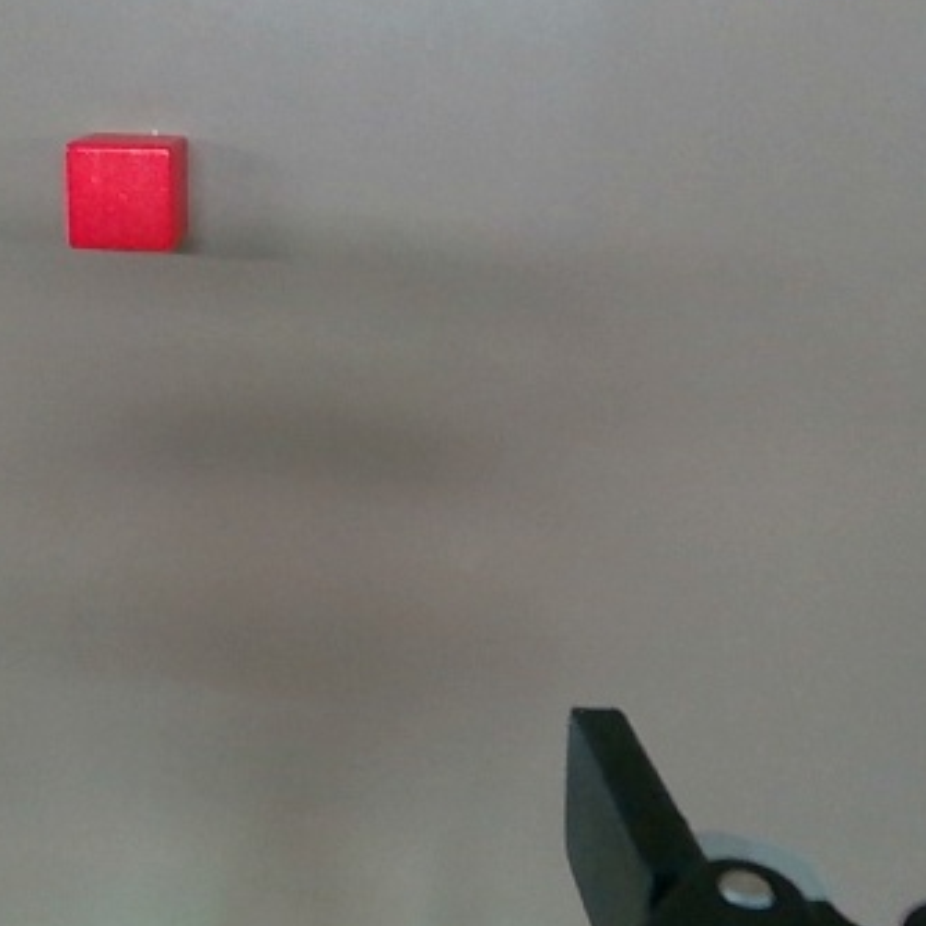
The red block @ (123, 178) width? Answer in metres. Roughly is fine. 0.05 metres or so.
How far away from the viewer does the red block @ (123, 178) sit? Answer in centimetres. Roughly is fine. I'd say 49 centimetres.
